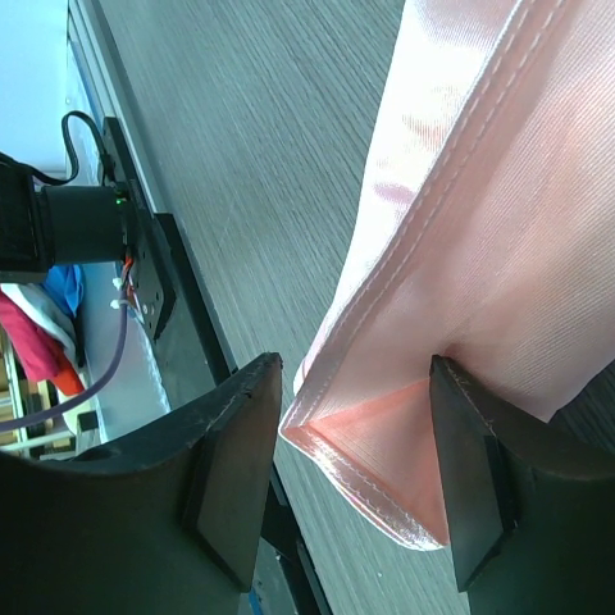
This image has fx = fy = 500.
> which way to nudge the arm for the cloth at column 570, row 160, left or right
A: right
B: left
A
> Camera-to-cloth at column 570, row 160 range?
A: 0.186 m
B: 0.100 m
B
